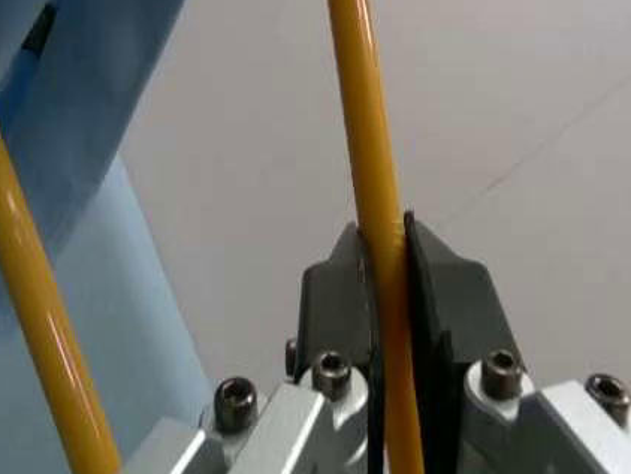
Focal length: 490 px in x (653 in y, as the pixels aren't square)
Tell me the distance from the viewpoint to the surface at 510,171. Give it in centimeters. -> 73.6 cm
Estimate the camera's range to the surface at 280,181. Give it in centimeters. -> 75.9 cm
Could you tell me how far apart the surface at 510,171 and the surface at 506,133 really are (centimeters)? -> 5.0 cm
How far away does the surface at 311,142 sit from the point where this was shot (centimeters)? -> 77.6 cm
How far apart are the surface at 274,299 and the surface at 311,142 in real space, point to point (centimeters)? -> 20.0 cm
Distance, the surface at 280,181 to the surface at 546,228 (centimeters)? -> 40.5 cm
What depth would a depth sensor at the camera report for the surface at 546,228 (centimeters)? -> 70.6 cm
